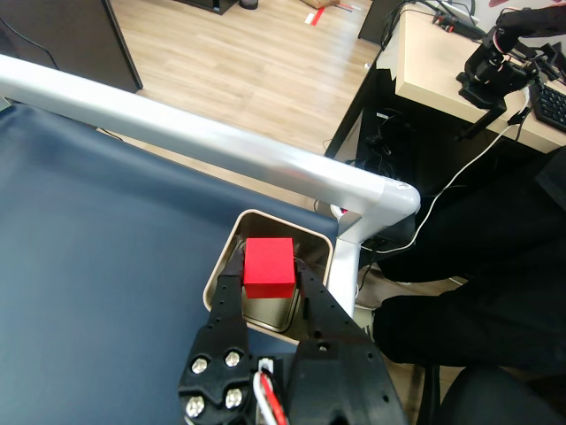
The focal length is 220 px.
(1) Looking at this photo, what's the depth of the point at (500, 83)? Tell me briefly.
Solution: I'd estimate 36.5 cm.
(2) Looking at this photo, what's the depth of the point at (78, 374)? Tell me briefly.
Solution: I'd estimate 20.3 cm.
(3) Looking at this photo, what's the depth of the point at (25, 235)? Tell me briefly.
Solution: I'd estimate 24.4 cm.
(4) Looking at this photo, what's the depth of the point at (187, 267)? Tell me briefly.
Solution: I'd estimate 25.4 cm.
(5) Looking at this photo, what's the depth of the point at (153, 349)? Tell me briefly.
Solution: I'd estimate 22.2 cm.
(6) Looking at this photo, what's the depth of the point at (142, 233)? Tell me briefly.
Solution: I'd estimate 26.2 cm.
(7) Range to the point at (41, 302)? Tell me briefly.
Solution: The depth is 22.2 cm.
